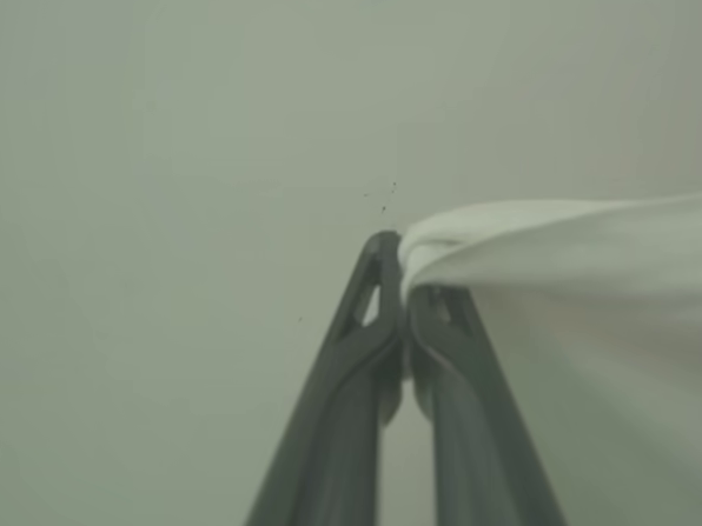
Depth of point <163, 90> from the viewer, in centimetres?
38.5cm

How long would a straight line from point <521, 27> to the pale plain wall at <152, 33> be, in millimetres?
245mm

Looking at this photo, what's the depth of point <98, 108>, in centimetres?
38.7cm

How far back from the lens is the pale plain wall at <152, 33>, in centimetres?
37.8cm

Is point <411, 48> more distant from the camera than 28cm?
yes

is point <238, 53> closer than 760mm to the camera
yes

